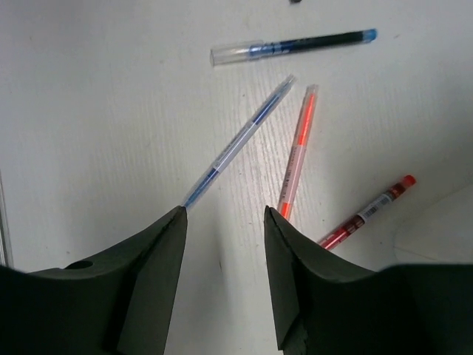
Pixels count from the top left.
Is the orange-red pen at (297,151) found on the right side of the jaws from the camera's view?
Yes
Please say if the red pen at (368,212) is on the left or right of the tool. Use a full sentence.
Horizontally, the red pen at (368,212) is offset from the gripper to the right.
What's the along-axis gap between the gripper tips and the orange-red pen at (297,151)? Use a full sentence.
The axial distance from the jaws to the orange-red pen at (297,151) is 8.6 centimeters.
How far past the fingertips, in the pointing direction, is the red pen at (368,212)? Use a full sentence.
The fingertips would draw level with the red pen at (368,212) after a forward move of 5.0 centimeters.
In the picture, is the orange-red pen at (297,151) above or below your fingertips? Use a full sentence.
The orange-red pen at (297,151) appears above the fingertips in the picture.
